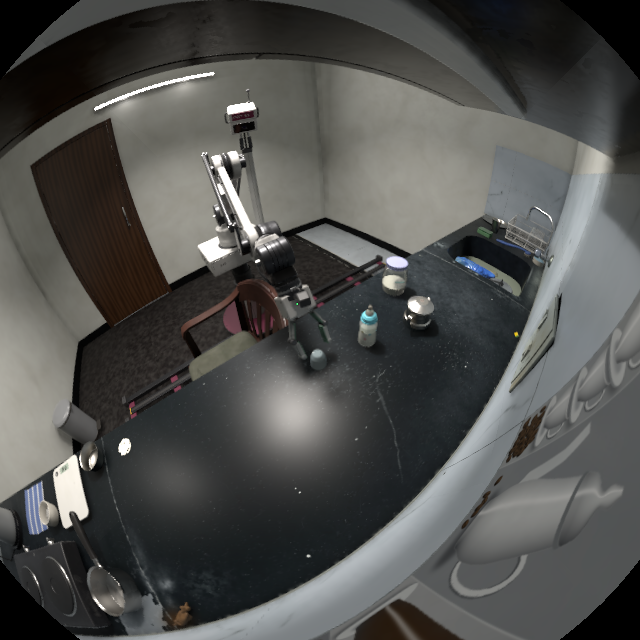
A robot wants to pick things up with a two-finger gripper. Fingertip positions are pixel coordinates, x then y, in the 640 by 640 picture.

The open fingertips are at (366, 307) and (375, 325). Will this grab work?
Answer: Yes

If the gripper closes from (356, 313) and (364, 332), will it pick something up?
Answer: No

